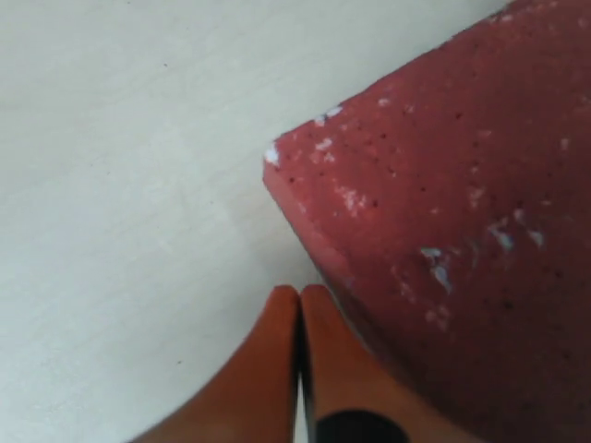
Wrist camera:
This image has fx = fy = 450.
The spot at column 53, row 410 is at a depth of 0.141 meters.
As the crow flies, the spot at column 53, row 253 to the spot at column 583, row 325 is 0.150 meters.
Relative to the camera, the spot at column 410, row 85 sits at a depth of 0.110 meters.
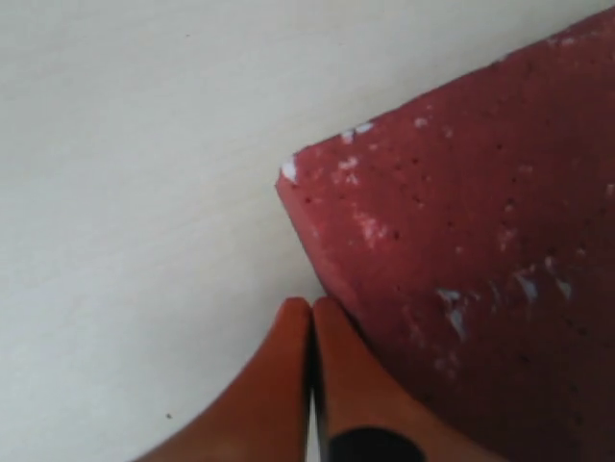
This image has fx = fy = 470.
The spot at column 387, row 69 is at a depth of 0.158 meters.
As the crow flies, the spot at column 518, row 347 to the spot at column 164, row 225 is 0.105 meters.
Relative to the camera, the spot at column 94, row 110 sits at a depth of 0.151 meters.
